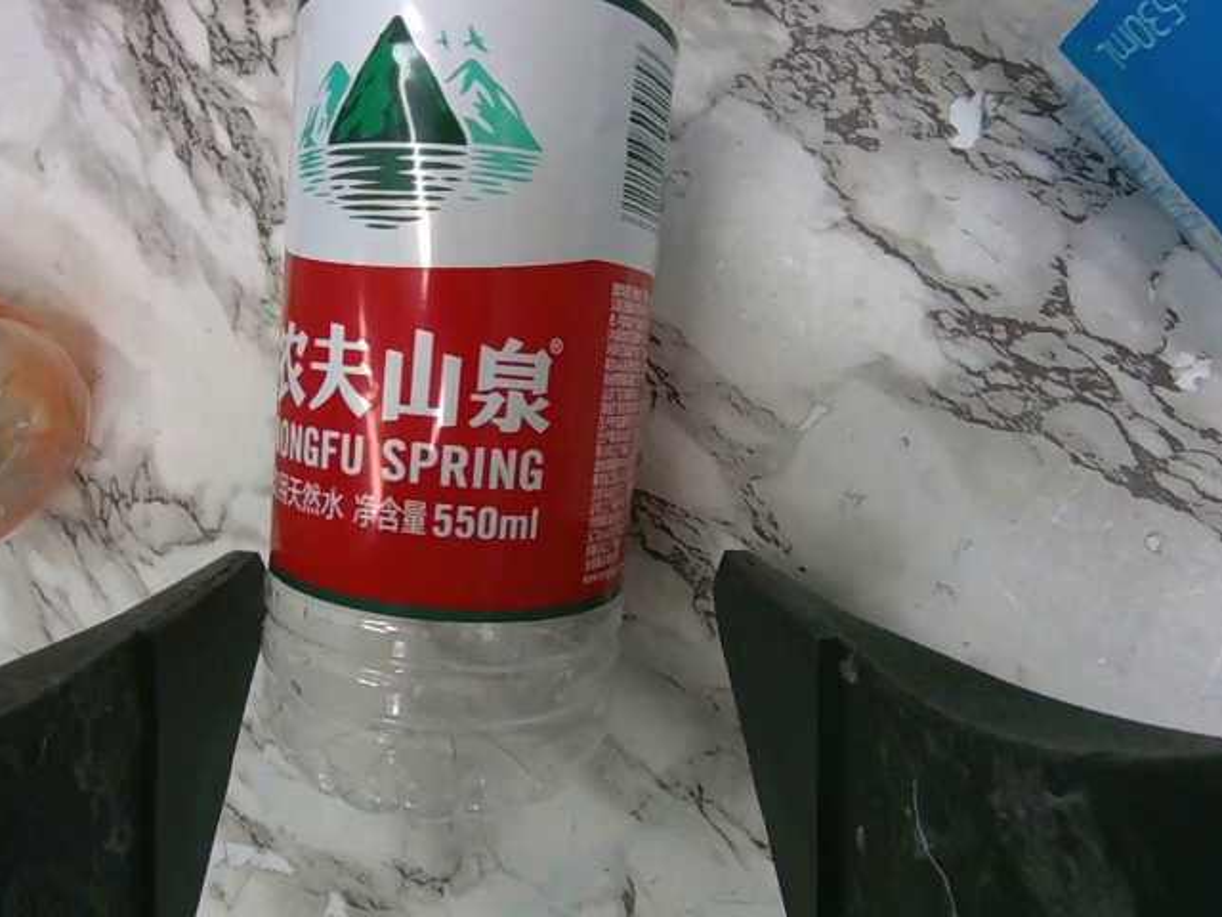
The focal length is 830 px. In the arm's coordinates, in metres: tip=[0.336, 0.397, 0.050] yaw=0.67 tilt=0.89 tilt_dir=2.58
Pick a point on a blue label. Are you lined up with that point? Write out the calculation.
Blue label: at (1205, 67)
Spot straight below the gripper: (485, 566)
Gap right in the image: about 0.098 m
Gap up in the image: about 0.066 m
Image right, in the arm's axes = (cos(yaw), sin(yaw)) = (cos(0.67), sin(0.67)) = (0.784, 0.621)
Image up, in the arm's axes = (-sin(yaw), cos(yaw)) = (-0.621, 0.784)
Move = gap right * image right + gap up * image up = 0.098 * (0.784, 0.621) + 0.066 * (-0.621, 0.784) = (0.036, 0.113) m
New position = tip + move = (0.336, 0.397) + (0.036, 0.113) = (0.372, 0.510) m
Distance to move = sqrt(0.036^2 + 0.113^2) = 0.119 m
Lined up (within 0.02 m)? 0.119 >= 0.02, so no
